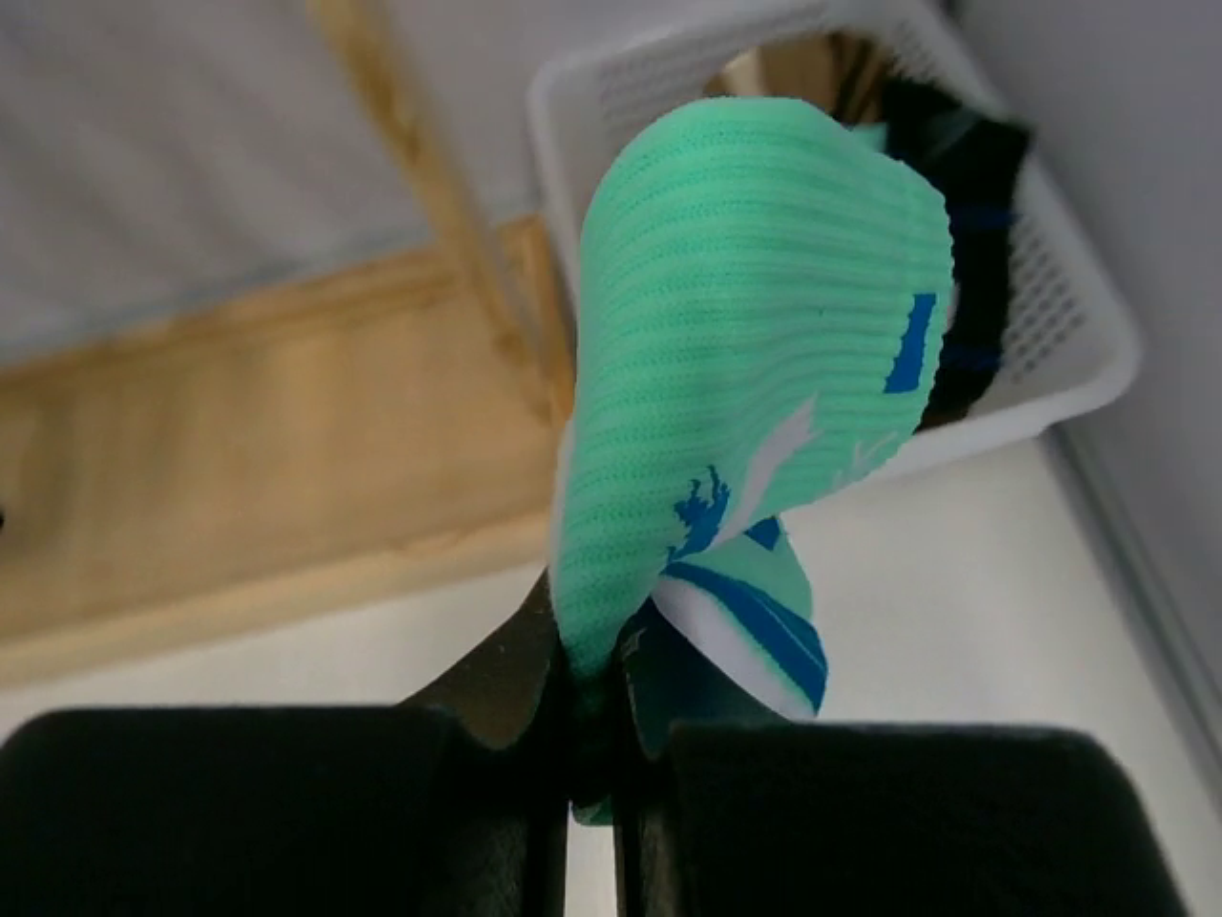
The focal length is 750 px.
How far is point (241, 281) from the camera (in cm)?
63.8
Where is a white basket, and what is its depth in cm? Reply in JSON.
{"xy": [1072, 339], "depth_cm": 39.4}
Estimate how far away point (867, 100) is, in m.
0.518
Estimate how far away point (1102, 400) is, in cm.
36.3
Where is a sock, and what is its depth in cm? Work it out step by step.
Pixel: (969, 153)
Opposite edges: (951, 97), (989, 385)
Apparent span = √((989 - 951)² + (385 - 97)²) = 290 px
Real span ≈ 16.4 cm
Depth = focal length · real span / apparent span = 750 · 16.4 / 290 = 42.4 cm
